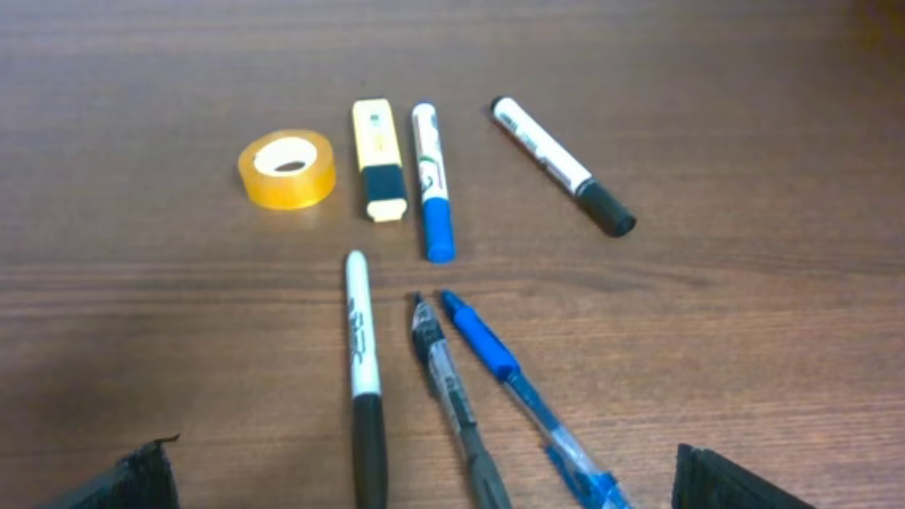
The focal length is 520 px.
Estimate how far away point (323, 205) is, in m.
0.307
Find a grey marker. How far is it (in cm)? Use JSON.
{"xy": [428, 336], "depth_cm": 23.9}
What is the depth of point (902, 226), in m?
0.306
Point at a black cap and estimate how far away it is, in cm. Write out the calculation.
Pixel: (595, 199)
Opposite edges: (581, 185), (627, 231)
Size in pixels = sqrt((627 - 581)^2 + (231 - 185)^2) = 65 px
Actual size: about 3.9 cm
Depth = focal length * actual size / size in pixels = 520 * 3.9 / 65 = 31.2 cm
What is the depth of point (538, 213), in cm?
30.7
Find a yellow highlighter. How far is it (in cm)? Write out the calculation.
Pixel: (379, 158)
Opposite edges: (358, 163), (399, 157)
Size in pixels = sqrt((399 - 358)^2 + (163 - 157)^2) = 41 px
Actual size: about 2.5 cm
Depth = focal length * actual size / size in pixels = 520 * 2.5 / 41 = 31.7 cm
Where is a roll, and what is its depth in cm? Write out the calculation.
Pixel: (287, 161)
Opposite edges: (242, 179), (332, 161)
Size in pixels = sqrt((332 - 242)^2 + (179 - 161)^2) = 92 px
Actual size: about 5.3 cm
Depth = focal length * actual size / size in pixels = 520 * 5.3 / 92 = 30.0 cm
